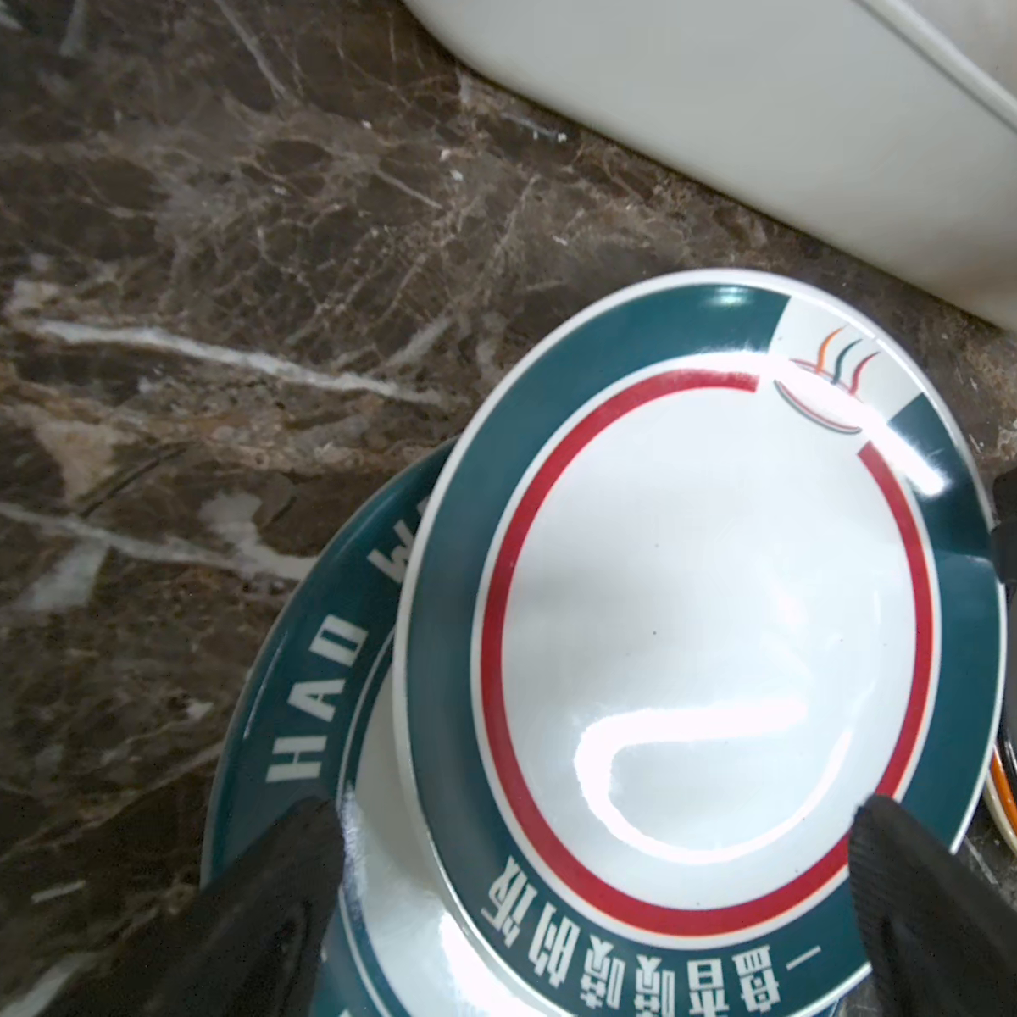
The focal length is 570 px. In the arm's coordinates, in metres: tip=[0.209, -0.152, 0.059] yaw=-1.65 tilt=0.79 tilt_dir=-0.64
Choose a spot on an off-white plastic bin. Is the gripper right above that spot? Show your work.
Off-white plastic bin: pixel (975, 142)
Going straight down, the gripper lands at: (502, 779)
Gap right in the image ≈ 0.116 m
Gap up in the image ≈ 0.156 m
Image right, in the arm's axes = (cos(yaw), sin(yaw)) = (cos(-1.65), sin(-1.65)) = (-0.079, -0.997)
Image up, in the arm's axes = (-sin(yaw), cos(yaw)) = (0.997, -0.079)
Move = gap right × image right + gap up × image up = 0.116 × (-0.079, -0.997) + 0.156 × (0.997, -0.079) = (0.146, -0.128) m
New position = tip + move = (0.209, -0.152) + (0.146, -0.128) = (0.355, -0.280) m
Distance to move = √(0.146² + (-0.128)²) = 0.194 m
Lined up (within 0.02 m)? 0.194 ≥ 0.02, so no
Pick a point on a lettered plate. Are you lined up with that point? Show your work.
Lettered plate: pixel (697, 626)
Going straight down, the gripper lands at: (502, 779)
Gap right in the image ≈ 0.055 m
Gap up in the image ≈ 0.031 m
Image right, in the arm's axes = (cos(yaw), sin(yaw)) = (cos(-1.65), sin(-1.65)) = (-0.079, -0.997)
Image up, in the arm's axes = (-sin(yaw), cos(yaw)) = (0.997, -0.079)
Move = gap right × image right + gap up × image up = 0.055 × (-0.079, -0.997) + 0.031 × (0.997, -0.079) = (0.027, -0.057) m
New position = tip + move = (0.209, -0.152) + (0.027, -0.057) = (0.236, -0.209) m
Distance to move = √(0.027² + (-0.057)²) = 0.063 m
Lined up (within 0.02 m)? 0.063 ≥ 0.02, so no
